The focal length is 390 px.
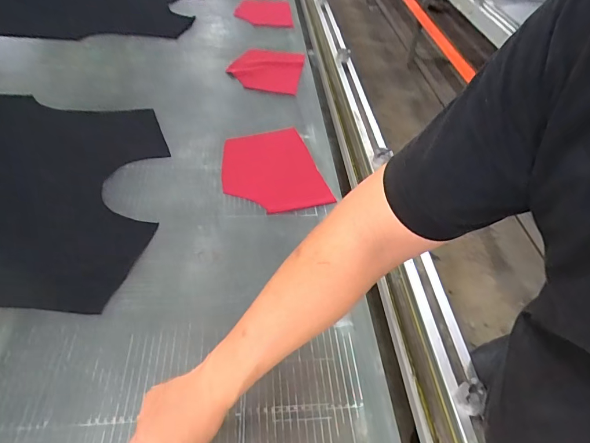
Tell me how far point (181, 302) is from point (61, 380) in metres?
0.181

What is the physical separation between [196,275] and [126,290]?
4.37 inches

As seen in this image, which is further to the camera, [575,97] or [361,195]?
[361,195]

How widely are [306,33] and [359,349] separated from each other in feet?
7.165

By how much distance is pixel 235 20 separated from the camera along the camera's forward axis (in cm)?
142.3

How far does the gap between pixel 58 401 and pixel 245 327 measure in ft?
0.982

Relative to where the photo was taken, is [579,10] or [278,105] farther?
[278,105]

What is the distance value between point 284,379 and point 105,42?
1.071m

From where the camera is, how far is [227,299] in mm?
617

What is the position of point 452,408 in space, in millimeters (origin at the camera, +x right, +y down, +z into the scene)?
(211, 250, 525)

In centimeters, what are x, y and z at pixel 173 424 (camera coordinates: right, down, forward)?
(-12.1, 20.3, 39.1)

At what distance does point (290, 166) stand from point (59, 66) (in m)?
0.721

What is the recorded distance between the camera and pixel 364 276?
0.370 meters

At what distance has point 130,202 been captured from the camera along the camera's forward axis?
755 mm

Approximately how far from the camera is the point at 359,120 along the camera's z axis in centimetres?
98.0

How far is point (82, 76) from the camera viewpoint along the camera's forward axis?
108.0 centimetres

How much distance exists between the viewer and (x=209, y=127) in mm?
910

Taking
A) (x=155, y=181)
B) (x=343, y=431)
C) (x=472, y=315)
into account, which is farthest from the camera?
(x=472, y=315)

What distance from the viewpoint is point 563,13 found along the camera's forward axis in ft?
0.731

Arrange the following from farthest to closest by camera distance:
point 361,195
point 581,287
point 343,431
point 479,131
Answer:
point 343,431, point 361,195, point 479,131, point 581,287

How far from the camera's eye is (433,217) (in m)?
0.311

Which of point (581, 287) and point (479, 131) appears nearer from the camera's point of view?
point (581, 287)

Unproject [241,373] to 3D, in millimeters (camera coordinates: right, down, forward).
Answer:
(-54, 153, 395)
